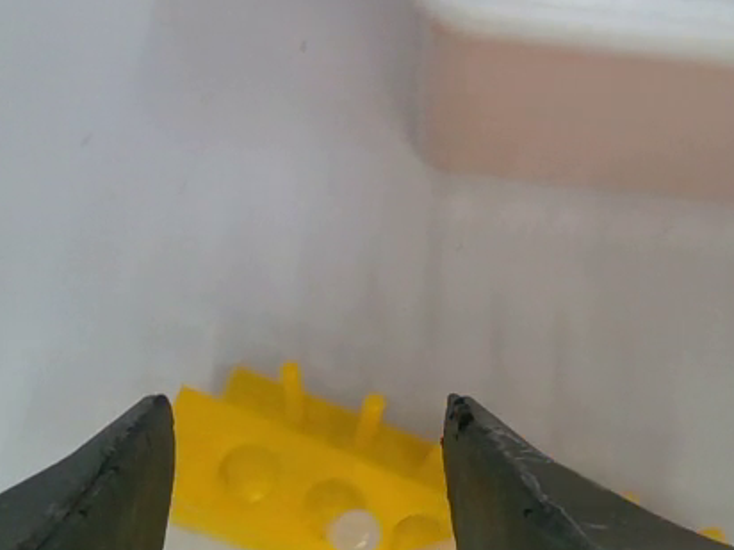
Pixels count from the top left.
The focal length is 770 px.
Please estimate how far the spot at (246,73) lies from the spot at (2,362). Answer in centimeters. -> 20.7 centimeters or so.
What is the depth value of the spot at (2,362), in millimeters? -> About 358 millimeters from the camera.
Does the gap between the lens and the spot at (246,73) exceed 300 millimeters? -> Yes.
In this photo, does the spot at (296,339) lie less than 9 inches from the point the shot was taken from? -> No.
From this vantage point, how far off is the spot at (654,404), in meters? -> Approximately 0.375 meters.
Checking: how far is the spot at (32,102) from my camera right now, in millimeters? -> I'd say 422 millimeters.
